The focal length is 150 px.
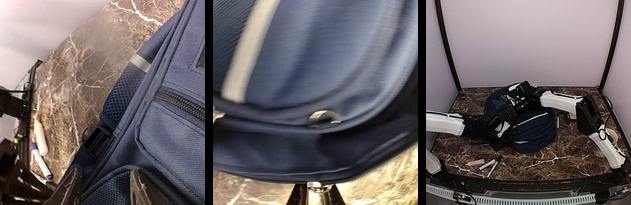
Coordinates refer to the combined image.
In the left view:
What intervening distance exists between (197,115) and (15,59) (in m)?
0.63

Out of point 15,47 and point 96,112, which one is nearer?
point 96,112

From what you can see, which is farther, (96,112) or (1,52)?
(1,52)

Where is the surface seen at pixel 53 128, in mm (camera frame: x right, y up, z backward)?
(-105, -55, -300)

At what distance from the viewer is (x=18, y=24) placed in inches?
15.48

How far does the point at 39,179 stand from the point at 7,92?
25.5cm

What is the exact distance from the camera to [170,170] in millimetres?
73

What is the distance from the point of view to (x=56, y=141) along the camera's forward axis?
280 mm

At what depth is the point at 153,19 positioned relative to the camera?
0.746 feet

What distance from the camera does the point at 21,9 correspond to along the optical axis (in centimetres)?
35.3

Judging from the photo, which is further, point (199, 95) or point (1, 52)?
point (1, 52)

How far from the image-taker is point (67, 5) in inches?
14.66

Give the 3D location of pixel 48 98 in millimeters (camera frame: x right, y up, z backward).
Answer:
(-139, 12, -361)

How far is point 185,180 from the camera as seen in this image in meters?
0.06

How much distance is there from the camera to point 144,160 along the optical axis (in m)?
0.09

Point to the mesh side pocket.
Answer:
(122, 91)

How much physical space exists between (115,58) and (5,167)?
240mm

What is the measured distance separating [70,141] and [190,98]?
8.60 inches

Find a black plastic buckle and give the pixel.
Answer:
(97, 138)
